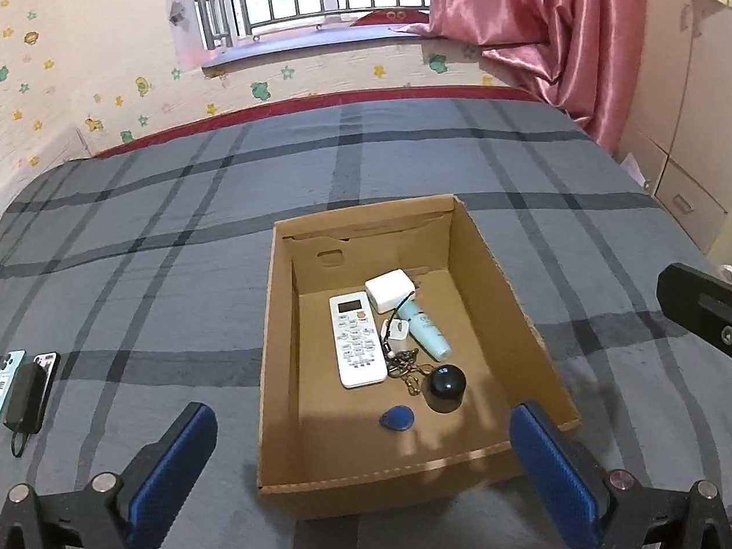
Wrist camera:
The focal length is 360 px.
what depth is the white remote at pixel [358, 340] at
About 37.6 cm from the camera.
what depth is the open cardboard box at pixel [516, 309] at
About 27.8 cm from the camera.
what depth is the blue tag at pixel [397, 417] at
About 33.1 cm from the camera.
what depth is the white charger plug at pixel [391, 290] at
About 41.7 cm from the camera.
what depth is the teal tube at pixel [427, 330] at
About 37.3 cm from the camera.
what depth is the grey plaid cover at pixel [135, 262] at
About 56.3 cm from the camera.
